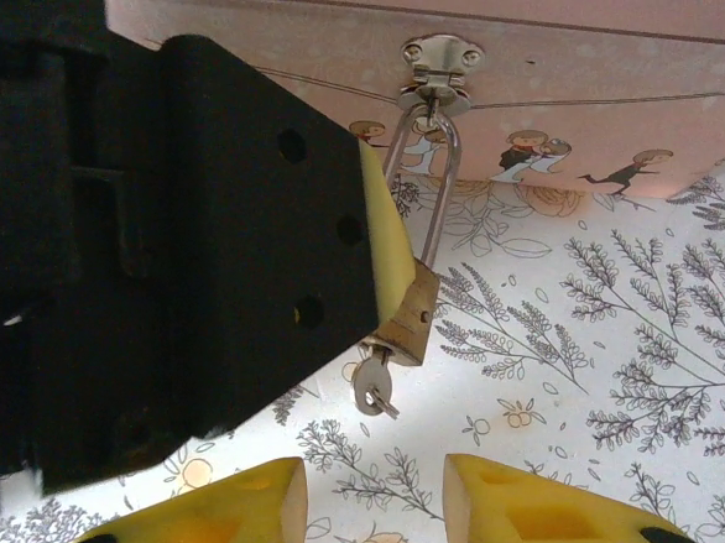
Operator: Quick one: depth of the pink tin seen at (590,74) (mm)?
Robot: Roughly 137 millimeters
Operator: Quick one: depth of the padlock seen at (408,320) (mm)?
Robot: Roughly 123 millimeters
Operator: Quick one: depth of the hasp seen at (439,57) (mm)?
Robot: Roughly 134 millimeters
Operator: Determine, in the wrist camera frame, whether the TCP must shift up or down to point straight at the padlock seen at (408,320).
Robot: Up
